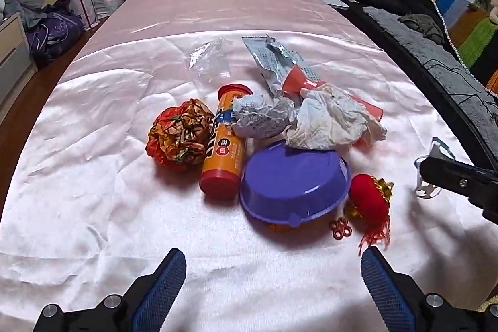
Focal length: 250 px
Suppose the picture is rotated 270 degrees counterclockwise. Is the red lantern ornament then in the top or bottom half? Bottom
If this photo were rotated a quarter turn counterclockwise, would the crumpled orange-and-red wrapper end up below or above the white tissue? Below
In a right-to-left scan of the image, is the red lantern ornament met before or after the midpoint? Before
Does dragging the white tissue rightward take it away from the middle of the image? Yes
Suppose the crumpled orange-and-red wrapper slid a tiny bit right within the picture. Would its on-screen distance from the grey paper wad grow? No
